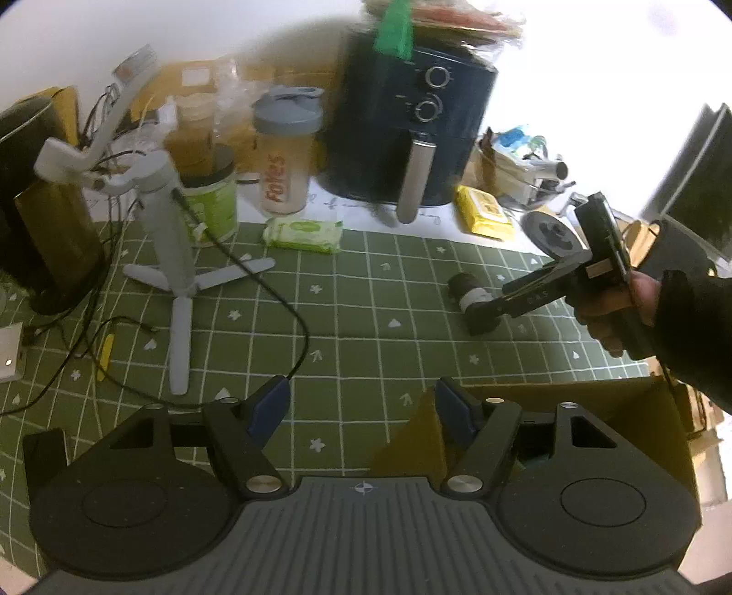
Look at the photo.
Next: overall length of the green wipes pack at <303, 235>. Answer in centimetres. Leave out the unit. 10.8
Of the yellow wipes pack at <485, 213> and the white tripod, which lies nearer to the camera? white tripod
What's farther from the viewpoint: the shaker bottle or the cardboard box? shaker bottle
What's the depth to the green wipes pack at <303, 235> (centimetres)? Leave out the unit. 45.0
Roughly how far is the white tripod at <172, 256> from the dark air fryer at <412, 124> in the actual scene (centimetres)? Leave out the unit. 36.0
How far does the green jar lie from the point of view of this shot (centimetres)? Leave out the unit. 38.3
